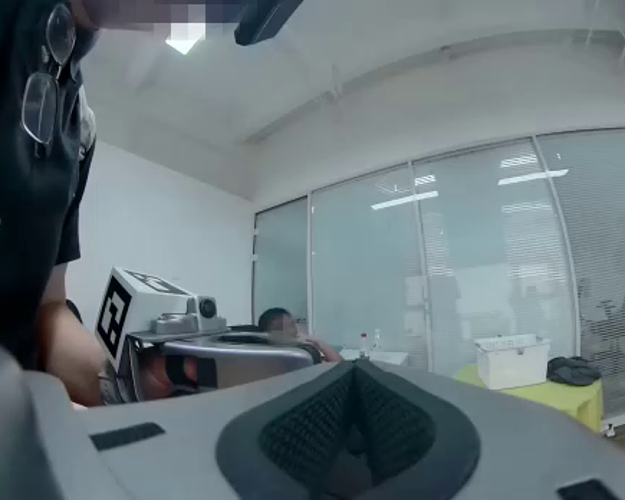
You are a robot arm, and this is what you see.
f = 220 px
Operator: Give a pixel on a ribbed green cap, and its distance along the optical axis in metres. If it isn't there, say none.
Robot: none
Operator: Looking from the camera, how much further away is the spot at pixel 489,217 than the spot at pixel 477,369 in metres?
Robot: 0.30
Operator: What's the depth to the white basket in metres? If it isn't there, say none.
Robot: 0.65
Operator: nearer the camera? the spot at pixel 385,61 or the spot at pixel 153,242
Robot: spot at pixel 385,61
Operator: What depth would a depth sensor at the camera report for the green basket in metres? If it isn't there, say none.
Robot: none
